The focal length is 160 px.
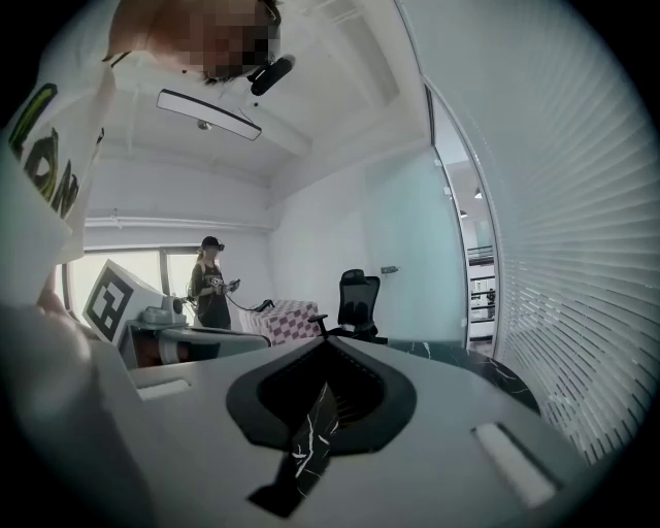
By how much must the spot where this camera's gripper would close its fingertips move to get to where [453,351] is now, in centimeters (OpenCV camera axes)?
(54.8, 34.2, 42.0)

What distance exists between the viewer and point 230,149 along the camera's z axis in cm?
204.9

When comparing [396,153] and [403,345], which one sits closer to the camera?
[403,345]

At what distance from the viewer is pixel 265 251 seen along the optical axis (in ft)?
10.346

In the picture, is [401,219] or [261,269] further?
[261,269]

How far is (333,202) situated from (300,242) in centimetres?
86.8

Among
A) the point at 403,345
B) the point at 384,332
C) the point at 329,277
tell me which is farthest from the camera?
the point at 329,277

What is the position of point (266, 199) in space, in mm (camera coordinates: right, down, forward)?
(-1371, -1337, 3094)

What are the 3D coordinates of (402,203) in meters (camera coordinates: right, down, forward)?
(0.814, -0.653, 1.607)

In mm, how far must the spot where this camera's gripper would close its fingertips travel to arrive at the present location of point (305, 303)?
1698

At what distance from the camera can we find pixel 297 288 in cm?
266.8

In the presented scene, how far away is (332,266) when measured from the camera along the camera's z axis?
220.8cm

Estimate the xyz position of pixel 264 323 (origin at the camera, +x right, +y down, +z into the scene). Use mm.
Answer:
(-612, 574, 1334)

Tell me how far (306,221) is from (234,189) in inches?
63.99

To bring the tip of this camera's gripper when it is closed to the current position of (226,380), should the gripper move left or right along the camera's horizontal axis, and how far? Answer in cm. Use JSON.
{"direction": "left", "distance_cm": 3.8}

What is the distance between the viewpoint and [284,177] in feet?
9.166

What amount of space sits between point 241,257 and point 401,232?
273.8 cm

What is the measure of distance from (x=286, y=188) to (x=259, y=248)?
1.313m

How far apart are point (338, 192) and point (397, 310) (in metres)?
1.735

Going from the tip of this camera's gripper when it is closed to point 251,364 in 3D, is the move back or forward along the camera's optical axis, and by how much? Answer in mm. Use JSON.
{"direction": "back", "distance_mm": 41}

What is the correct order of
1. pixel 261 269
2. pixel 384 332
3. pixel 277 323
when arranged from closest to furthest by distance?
pixel 277 323, pixel 384 332, pixel 261 269

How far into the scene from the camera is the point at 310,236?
2.422m

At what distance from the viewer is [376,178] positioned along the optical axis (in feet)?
5.742

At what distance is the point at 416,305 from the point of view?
1.590 m

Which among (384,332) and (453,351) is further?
(384,332)

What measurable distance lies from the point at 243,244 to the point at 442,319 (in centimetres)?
335.7

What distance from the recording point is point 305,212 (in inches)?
97.29
